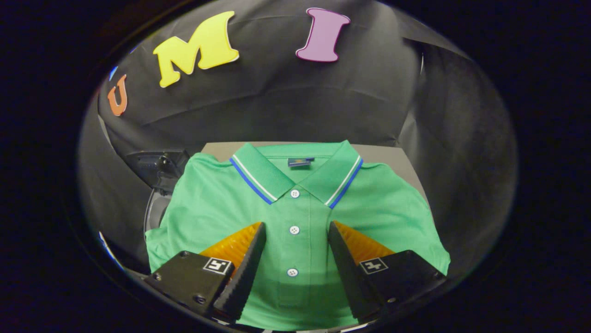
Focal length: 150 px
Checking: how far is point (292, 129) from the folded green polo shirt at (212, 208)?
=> approx. 54 centimetres
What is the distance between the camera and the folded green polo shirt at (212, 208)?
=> approx. 13 centimetres
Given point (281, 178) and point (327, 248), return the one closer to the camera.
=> point (327, 248)
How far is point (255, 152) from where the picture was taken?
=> approx. 16 centimetres
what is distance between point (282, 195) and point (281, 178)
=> approx. 2 centimetres
